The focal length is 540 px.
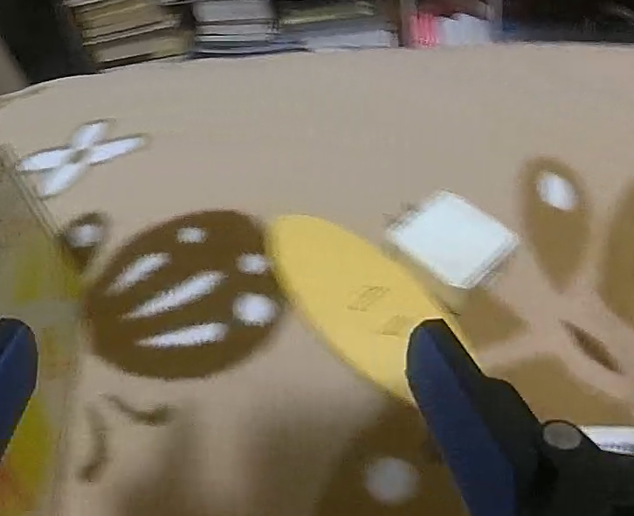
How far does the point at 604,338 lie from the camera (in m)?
0.242

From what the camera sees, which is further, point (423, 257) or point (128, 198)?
point (128, 198)

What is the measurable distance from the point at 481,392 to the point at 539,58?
400 millimetres

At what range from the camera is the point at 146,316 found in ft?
0.937

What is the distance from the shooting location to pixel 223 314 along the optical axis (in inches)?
11.09

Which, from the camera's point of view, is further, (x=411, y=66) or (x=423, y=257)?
(x=411, y=66)

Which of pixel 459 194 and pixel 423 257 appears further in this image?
pixel 459 194

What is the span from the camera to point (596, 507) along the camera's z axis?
0.214 feet

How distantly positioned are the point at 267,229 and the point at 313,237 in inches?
1.23

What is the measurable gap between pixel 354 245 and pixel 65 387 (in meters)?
0.171

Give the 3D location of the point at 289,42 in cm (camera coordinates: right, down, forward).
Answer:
(-5.0, -45.5, 108.2)

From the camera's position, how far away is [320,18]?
1.056 meters

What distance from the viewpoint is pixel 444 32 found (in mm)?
1064

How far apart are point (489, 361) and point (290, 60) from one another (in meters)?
0.319

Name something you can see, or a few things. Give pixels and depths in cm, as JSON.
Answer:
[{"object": "yellow oval board", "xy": [347, 291], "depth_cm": 27.6}, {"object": "white square adapter", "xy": [451, 247], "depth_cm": 26.6}]

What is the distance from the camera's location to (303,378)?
25.5 centimetres

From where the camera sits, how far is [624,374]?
228 mm

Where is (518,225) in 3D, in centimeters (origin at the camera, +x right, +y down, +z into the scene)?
(11.6, -1.6, 29.5)
